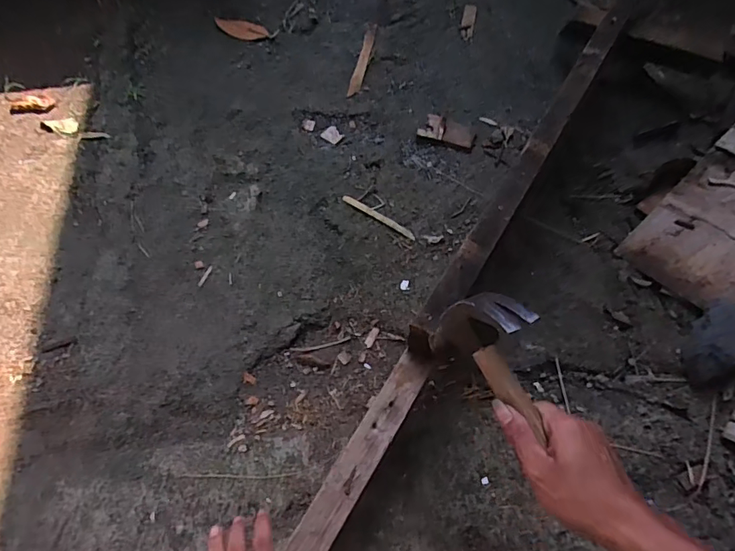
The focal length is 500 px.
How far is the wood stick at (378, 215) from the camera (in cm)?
85.4
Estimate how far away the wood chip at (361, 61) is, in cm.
109.4
